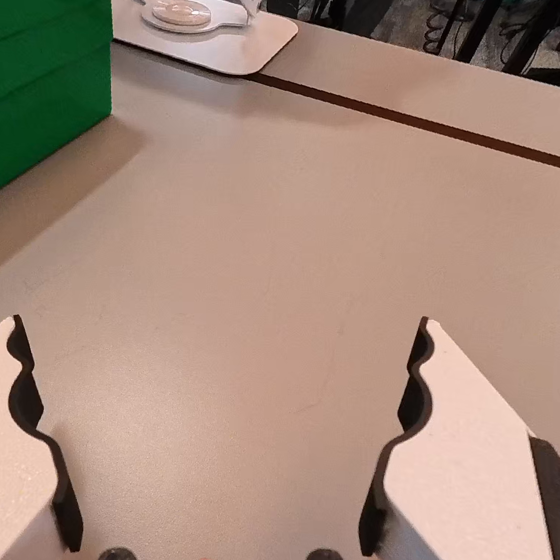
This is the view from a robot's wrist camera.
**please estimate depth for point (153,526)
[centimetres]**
It's about 13.8 centimetres away.

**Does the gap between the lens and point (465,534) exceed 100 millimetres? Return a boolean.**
false

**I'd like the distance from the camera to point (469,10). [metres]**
Roughly 3.207 metres.

